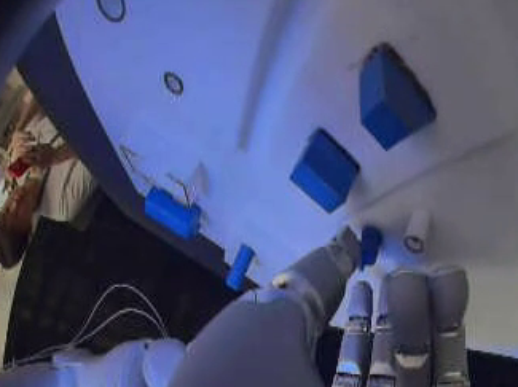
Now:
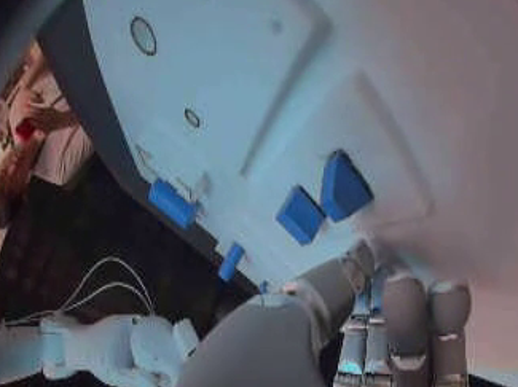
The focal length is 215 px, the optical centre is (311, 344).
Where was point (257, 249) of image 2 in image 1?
[268, 246]
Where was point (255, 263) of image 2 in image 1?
[268, 266]
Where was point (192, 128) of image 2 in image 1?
[174, 97]
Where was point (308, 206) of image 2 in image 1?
[335, 155]
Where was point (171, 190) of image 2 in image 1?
[167, 197]
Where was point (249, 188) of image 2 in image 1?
[252, 163]
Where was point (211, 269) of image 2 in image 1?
[223, 285]
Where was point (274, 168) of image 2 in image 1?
[283, 117]
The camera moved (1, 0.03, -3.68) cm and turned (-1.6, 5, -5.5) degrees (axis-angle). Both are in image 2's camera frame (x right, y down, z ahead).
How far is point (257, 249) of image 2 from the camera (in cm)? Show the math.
Same point in image 1: (268, 246)
Lens distortion: too large to triangulate
Depth by eye ≈ 22.5 cm
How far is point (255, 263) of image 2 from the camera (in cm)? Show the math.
Same point in image 1: (268, 266)
Lens distortion: too large to triangulate
Depth by eye ≈ 26.6 cm
